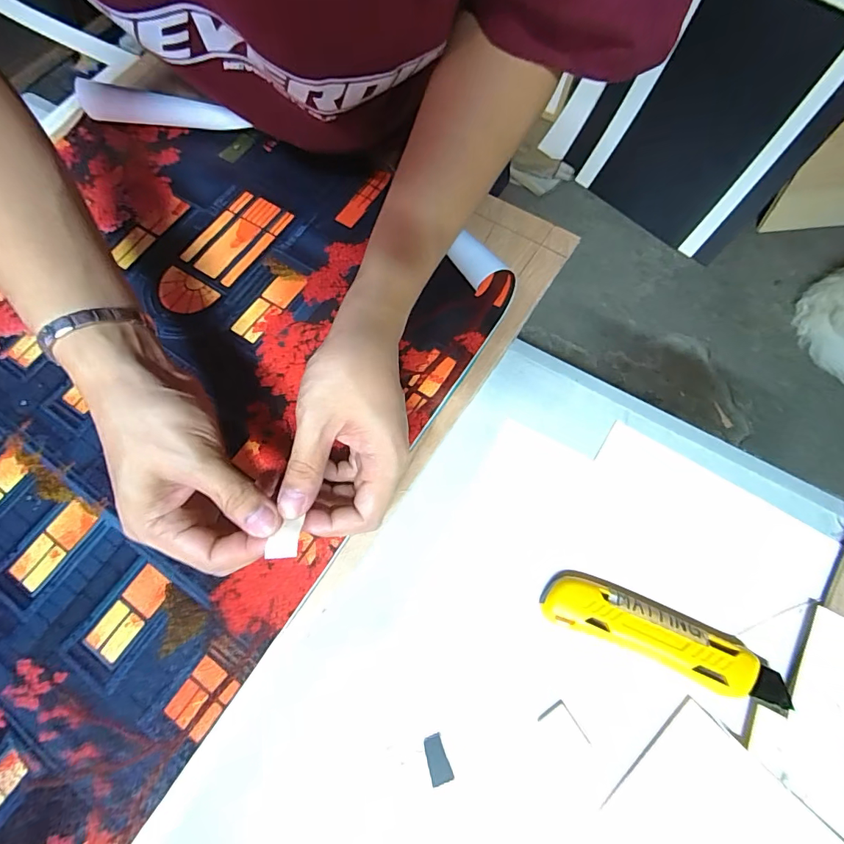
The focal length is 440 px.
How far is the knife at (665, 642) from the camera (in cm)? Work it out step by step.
Edge pixels: (544, 588), (790, 696)
True size across the view ≈ 17.2 cm
Apparent size = √((790 - 544)² + (696 - 588)²) = 269 px
Depth = focal length × true size / apparent size = 440 × 17.2 / 269 = 28.1 cm
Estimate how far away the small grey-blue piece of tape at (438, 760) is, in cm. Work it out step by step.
Edge pixels: (428, 736), (444, 784)
True size across the view ≈ 3.2 cm
Apparent size = √((444 - 428)² + (784 - 736)²) = 51 px
Depth = focal length × true size / apparent size = 440 × 3.2 / 51 = 27.6 cm
